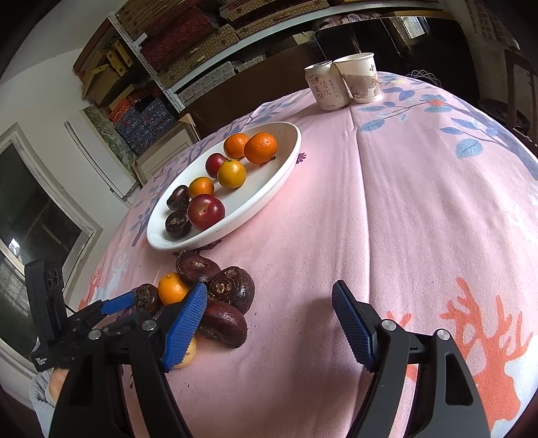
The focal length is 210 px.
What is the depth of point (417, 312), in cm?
9.0
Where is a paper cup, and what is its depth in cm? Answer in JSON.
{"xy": [357, 69], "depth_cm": 23.0}
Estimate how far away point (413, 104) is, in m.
0.200
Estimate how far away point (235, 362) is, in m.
0.125
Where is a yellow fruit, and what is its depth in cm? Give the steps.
Pixel: (232, 172)
Endpoints: (221, 164), (242, 185)
Span in pixels = sqrt((242 - 221)^2 + (185 - 164)^2) = 30 px
Physical span ≈ 3.6 cm
Depth = focal length * physical span / span in pixels = 210 * 3.6 / 30 = 25.2 cm
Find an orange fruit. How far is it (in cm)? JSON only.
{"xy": [262, 146], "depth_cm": 24.8}
